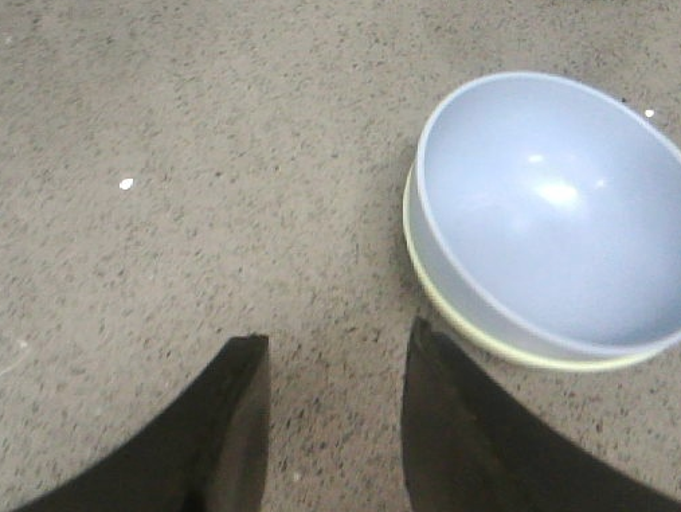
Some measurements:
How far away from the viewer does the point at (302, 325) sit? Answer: about 0.322 meters
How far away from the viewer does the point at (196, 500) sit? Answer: about 0.072 meters
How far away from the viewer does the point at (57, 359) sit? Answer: about 0.314 meters
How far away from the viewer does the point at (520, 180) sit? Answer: about 0.320 meters
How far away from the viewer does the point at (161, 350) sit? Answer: about 0.317 meters
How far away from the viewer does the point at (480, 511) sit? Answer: about 0.081 meters
